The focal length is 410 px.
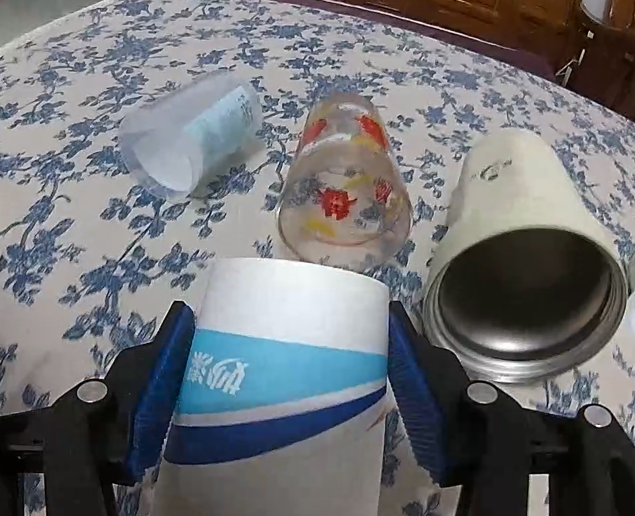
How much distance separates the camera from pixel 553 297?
0.190 metres

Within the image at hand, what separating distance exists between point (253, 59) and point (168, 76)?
97 mm

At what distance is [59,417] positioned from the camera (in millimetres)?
64

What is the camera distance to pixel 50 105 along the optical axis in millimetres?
285

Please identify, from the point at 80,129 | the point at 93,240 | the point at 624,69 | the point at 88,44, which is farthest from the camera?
the point at 624,69

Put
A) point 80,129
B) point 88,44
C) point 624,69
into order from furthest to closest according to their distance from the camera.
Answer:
1. point 624,69
2. point 88,44
3. point 80,129

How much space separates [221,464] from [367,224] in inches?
6.60

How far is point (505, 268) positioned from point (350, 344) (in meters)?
0.129

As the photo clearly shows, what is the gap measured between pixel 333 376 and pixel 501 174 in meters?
0.140

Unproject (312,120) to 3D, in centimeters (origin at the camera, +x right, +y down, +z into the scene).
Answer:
(-0.2, -8.0, 23.2)

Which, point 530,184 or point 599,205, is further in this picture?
point 599,205

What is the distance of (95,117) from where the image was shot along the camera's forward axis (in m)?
0.281

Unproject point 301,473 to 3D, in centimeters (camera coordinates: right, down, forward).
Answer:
(-0.3, 4.7, 8.2)

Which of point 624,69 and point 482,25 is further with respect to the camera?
point 482,25

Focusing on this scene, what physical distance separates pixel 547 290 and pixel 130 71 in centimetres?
38.4

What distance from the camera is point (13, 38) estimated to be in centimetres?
39.0

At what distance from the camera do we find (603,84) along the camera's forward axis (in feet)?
2.245

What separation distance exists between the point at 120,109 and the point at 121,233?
146mm

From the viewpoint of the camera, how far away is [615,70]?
63.2cm

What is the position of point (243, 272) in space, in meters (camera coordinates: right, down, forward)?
(-0.017, 0.003, 0.097)

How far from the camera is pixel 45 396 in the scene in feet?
0.466

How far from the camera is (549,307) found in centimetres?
19.0

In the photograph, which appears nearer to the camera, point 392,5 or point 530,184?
point 530,184
